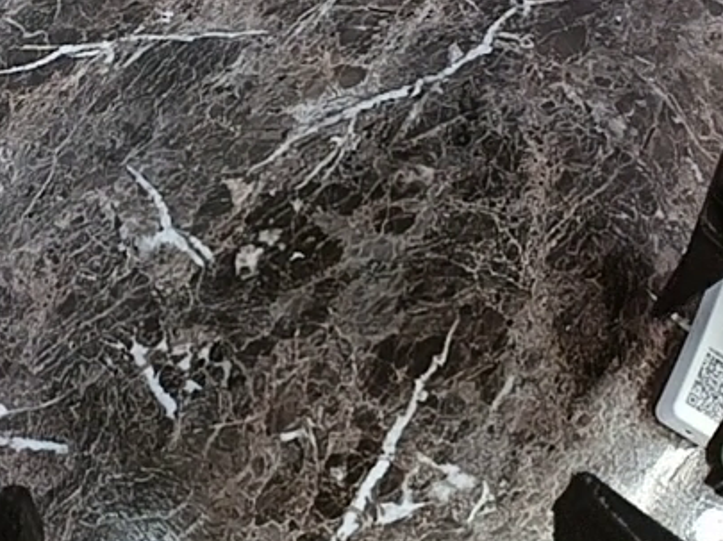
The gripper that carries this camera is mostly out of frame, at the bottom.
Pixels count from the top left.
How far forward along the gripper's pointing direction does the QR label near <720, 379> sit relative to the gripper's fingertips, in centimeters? 10.0 cm
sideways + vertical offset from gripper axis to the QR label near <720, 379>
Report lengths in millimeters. Right by 185 mm, down by 70 mm
